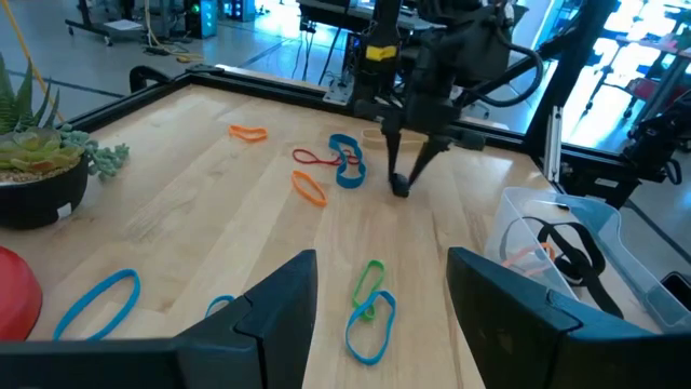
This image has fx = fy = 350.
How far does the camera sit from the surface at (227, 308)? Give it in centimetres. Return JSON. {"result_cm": 7}
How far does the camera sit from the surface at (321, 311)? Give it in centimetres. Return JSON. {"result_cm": 30}
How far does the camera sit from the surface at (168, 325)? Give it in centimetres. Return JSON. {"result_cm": 26}
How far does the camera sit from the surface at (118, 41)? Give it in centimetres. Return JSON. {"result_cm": 367}
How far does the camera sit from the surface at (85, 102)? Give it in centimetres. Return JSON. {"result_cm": 241}
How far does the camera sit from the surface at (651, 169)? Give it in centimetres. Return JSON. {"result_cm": 71}
